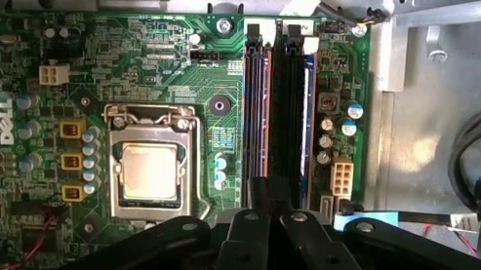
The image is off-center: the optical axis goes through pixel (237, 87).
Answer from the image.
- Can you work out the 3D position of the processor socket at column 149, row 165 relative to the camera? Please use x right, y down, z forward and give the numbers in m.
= [-0.049, 0.043, 0.213]
